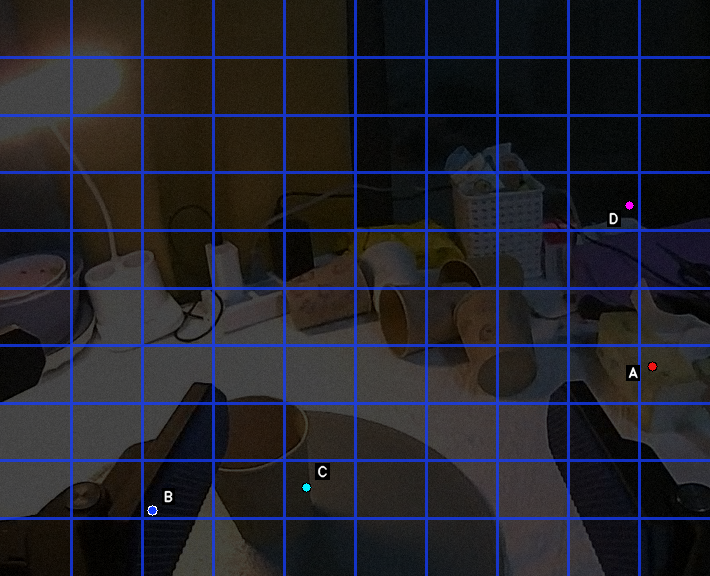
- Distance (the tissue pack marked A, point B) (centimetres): 40.6
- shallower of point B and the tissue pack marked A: point B
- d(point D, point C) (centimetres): 99.8
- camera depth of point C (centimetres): 31.6
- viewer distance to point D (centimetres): 104.1
